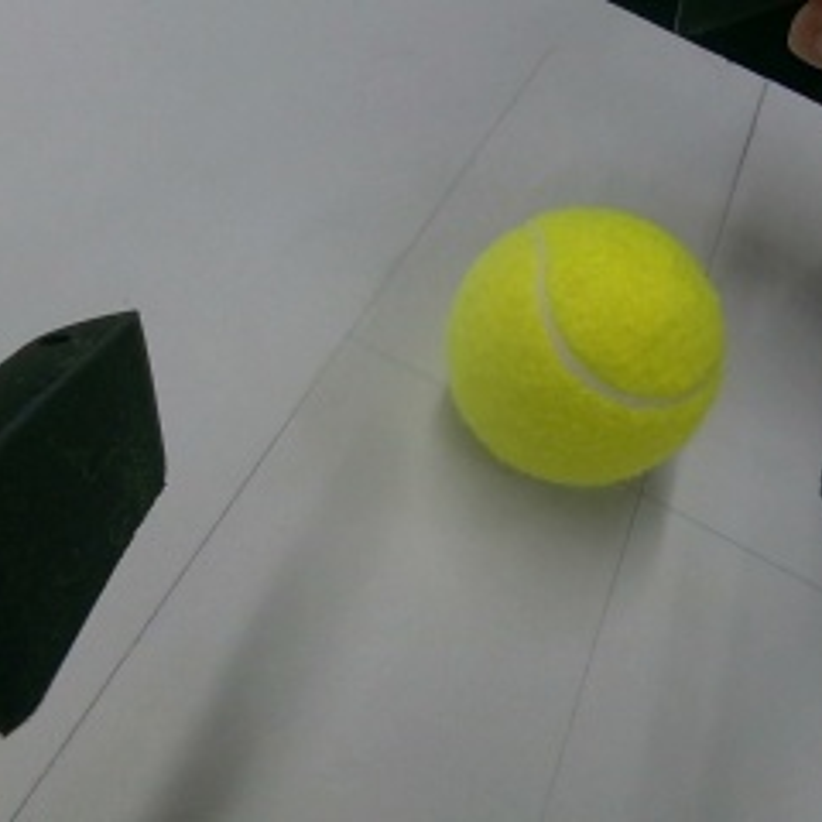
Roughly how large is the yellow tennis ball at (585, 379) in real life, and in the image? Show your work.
True span ≈ 6.2 cm
Opposite edges: (585, 210), (585, 484)
Span in the image = 484 − 210 = 274 px
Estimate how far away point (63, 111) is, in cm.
22.4
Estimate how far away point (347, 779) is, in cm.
15.0
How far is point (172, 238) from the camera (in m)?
0.21
